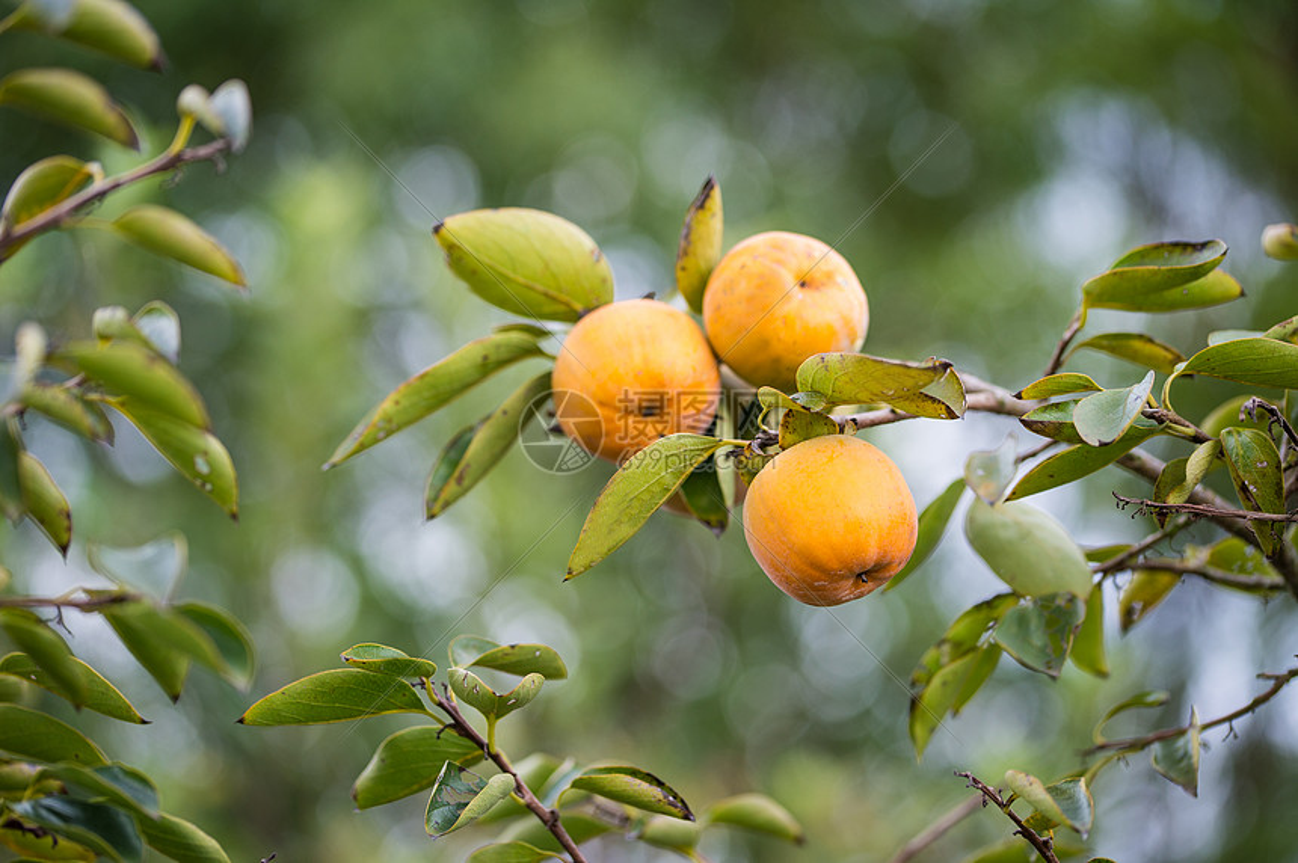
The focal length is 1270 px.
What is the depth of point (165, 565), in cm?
34.2
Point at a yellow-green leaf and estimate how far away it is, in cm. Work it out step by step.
Location: (439, 386)
Edges: (325, 463), (542, 331)
Size in the image = sqrt((542 - 325)^2 + (463 - 331)^2) = 254 px
True size: about 9.2 cm
Distance = focal length * true size / size in the image = 1270 * 9.2 / 254 = 46.0 cm
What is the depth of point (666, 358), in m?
0.443
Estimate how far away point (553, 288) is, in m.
0.468
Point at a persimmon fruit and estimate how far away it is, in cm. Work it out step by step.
Location: (830, 519)
Edges: (744, 531), (913, 509)
Size in the image = sqrt((913 - 744)^2 + (531 - 509)^2) = 170 px
True size: about 5.4 cm
Distance = focal length * true size / size in the image = 1270 * 5.4 / 170 = 40.3 cm
